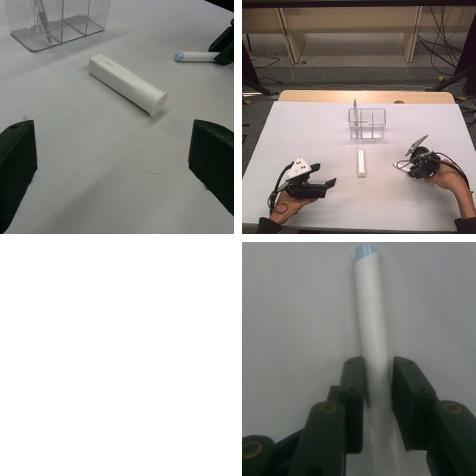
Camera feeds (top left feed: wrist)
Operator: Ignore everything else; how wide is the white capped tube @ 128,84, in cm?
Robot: 2.4 cm.
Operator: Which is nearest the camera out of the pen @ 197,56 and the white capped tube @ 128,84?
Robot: The white capped tube.
